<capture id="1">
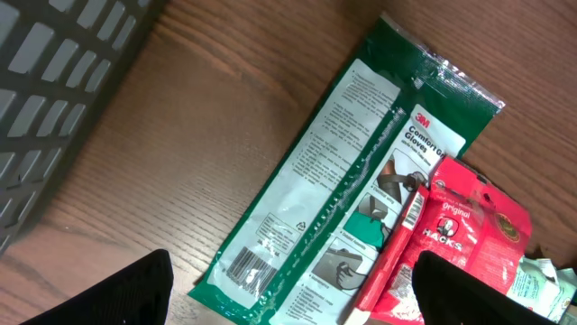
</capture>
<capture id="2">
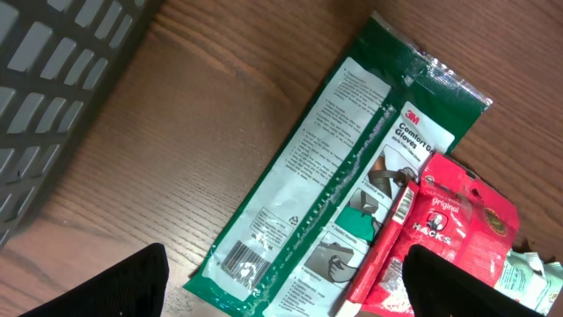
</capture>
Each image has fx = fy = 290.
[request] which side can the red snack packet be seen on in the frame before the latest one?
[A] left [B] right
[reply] B
